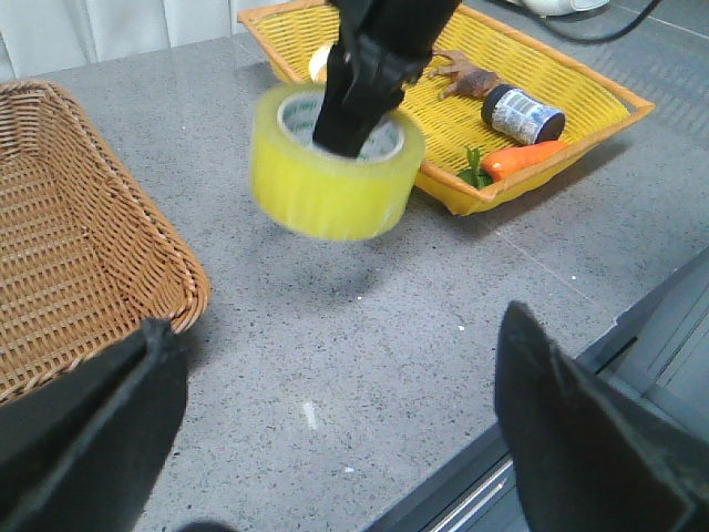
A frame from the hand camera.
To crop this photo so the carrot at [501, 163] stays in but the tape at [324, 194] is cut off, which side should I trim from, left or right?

left

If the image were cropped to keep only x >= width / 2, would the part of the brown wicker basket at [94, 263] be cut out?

yes

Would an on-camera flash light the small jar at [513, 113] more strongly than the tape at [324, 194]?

no

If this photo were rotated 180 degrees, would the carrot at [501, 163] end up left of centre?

yes

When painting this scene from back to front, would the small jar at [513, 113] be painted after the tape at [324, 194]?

no

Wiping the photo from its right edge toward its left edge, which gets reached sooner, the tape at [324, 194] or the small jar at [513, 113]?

the small jar

